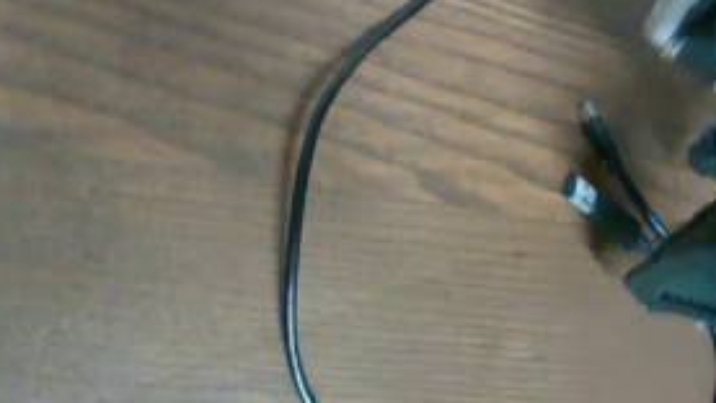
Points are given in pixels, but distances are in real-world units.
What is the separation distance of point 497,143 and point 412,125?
1.57 inches

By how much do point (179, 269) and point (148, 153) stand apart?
41 mm

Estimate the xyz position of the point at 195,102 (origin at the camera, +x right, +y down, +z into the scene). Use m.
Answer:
(-0.057, -0.035, 0.301)

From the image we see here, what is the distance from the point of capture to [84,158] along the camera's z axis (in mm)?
283

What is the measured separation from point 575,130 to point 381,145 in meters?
0.095

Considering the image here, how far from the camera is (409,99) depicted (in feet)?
1.100

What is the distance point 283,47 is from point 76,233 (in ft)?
0.334

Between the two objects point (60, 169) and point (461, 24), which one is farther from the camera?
point (461, 24)

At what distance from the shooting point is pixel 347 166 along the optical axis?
32.0 centimetres

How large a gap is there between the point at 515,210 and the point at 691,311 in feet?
0.262

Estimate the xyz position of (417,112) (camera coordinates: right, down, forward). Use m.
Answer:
(0.024, -0.035, 0.336)

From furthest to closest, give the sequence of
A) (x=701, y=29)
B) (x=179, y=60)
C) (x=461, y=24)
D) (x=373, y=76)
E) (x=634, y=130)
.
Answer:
(x=634, y=130) → (x=461, y=24) → (x=373, y=76) → (x=179, y=60) → (x=701, y=29)

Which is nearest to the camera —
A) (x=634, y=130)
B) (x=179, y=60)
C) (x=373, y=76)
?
(x=179, y=60)

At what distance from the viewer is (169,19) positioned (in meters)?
0.303

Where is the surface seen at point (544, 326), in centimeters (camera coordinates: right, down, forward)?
(7.7, 5.1, 34.2)

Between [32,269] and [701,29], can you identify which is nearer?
[701,29]

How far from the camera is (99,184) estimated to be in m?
0.283

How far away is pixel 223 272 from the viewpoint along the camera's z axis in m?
0.294

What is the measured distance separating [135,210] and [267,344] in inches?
2.55

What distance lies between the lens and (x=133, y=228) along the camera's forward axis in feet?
0.934

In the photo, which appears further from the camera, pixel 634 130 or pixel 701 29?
pixel 634 130

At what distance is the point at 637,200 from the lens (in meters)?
0.367

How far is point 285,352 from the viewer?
298mm
